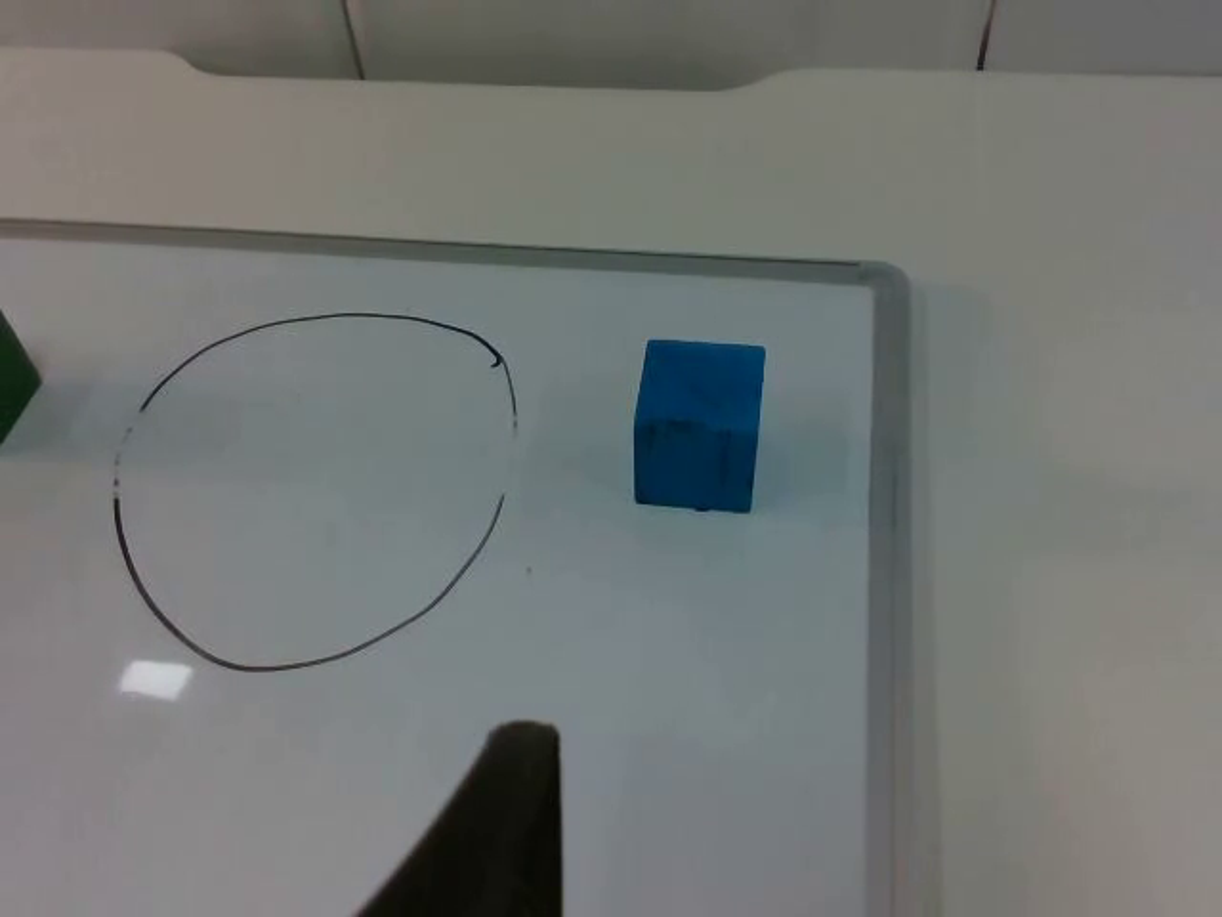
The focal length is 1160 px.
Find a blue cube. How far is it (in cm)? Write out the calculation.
Pixel: (697, 402)
Opposite edges: (689, 506), (704, 343)
Apparent span = √((704 − 689)² + (506 − 343)²) = 164 px
Actual span ≈ 6.7 cm
Distance from the camera = focal length × actual span / apparent span = 1160 × 6.7 / 164 = 47.4 cm
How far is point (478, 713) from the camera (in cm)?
42.3
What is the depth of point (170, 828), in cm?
40.2
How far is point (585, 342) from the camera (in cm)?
55.2
